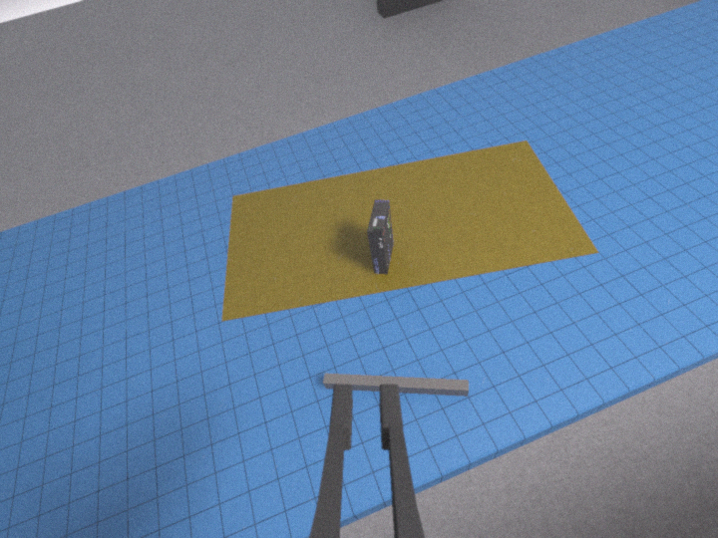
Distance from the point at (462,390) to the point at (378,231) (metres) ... 0.164 m
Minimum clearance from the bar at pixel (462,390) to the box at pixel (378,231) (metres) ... 0.123 m
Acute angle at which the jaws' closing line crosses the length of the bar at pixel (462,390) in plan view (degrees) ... 6 degrees
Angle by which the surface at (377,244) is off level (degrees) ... 90 degrees
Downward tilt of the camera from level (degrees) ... 51 degrees
